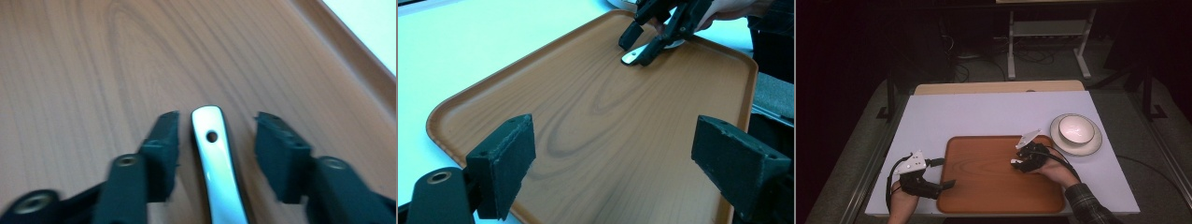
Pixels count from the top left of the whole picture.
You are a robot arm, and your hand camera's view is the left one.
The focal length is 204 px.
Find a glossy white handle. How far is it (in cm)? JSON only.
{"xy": [216, 163], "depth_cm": 9.8}
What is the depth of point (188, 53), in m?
0.13
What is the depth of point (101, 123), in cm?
11.7
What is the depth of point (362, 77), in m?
0.12
